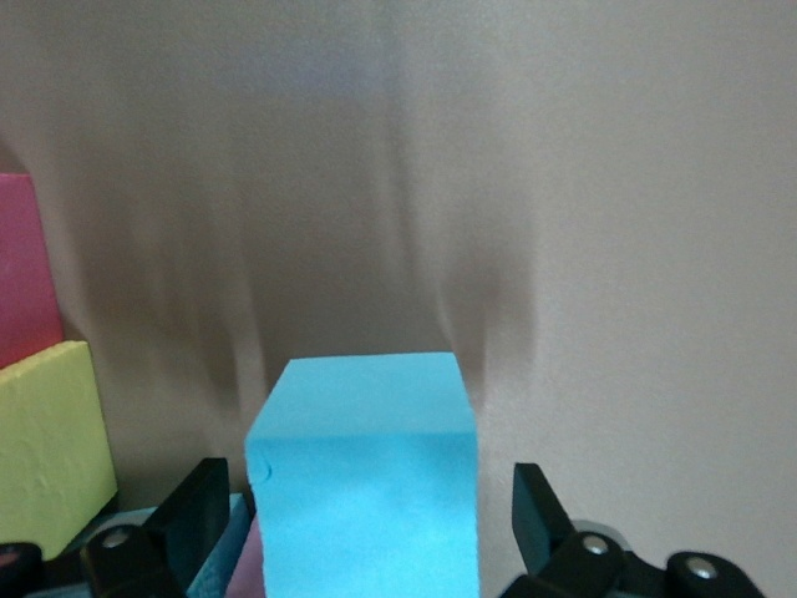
- Should the yellowish block at (x=56, y=467) go left or right, in this view, to end up in line with the gripper?
[A] left
[B] right
- B
- Toward the pink block at (x=31, y=329): must the light blue block at (x=361, y=442) shift left or right in the frame?
[A] left
[B] right
- A
- Ignoring left and right, is the light blue block at (x=361, y=442) up or down from the pink block at (x=31, y=329) in the picture?
[A] down
[B] up
- A
- To put the yellowish block at (x=56, y=467) at the pink block at (x=31, y=329), which way in the frame must it move? Select up or down.
[A] up
[B] down
- A
